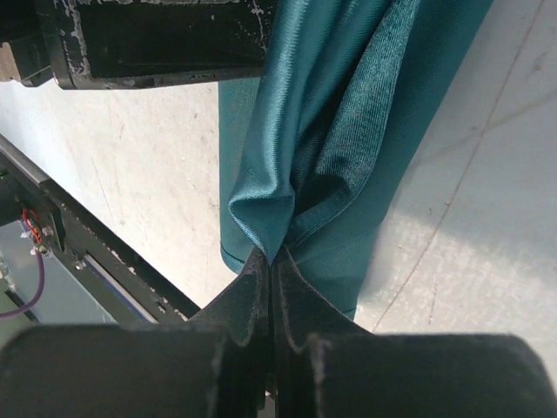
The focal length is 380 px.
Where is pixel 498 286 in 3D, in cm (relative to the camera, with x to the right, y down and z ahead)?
(8.1, 2.9, 13.8)

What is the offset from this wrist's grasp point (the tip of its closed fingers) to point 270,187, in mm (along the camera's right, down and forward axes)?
(0, -24, -20)

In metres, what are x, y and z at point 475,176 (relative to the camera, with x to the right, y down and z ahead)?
(0.067, -0.011, 0.128)

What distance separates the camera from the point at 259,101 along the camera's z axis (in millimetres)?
127

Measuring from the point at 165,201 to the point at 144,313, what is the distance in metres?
0.169

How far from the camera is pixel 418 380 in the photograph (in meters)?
0.031

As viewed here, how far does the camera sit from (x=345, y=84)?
13.1 centimetres

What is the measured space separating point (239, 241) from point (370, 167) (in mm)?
95

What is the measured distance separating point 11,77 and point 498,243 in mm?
155

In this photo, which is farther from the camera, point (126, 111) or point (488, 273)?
point (126, 111)

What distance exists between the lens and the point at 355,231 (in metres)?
0.157

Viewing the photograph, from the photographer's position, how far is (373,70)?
4.76 inches

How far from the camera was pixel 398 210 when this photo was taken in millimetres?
151

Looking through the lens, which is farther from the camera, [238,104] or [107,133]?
[107,133]

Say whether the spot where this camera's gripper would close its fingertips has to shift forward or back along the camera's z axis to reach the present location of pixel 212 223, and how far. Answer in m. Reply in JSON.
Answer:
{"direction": "forward", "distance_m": 0.089}

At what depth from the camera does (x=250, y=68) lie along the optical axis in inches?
4.89

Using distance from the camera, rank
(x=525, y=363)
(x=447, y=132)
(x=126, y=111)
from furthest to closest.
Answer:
(x=126, y=111), (x=447, y=132), (x=525, y=363)

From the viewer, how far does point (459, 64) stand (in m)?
0.115

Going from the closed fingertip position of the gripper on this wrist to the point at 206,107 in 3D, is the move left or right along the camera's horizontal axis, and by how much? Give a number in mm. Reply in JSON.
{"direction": "left", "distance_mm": 35}

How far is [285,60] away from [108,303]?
15.68 inches

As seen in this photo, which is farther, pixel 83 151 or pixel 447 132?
pixel 83 151

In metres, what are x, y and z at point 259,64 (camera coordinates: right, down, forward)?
(-0.006, -0.048, 0.124)

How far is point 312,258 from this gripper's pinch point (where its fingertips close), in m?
0.020

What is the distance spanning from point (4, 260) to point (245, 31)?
2.895 feet

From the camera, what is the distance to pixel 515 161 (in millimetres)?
118

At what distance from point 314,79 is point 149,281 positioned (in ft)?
0.892

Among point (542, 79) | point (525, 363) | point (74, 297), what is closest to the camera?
point (525, 363)
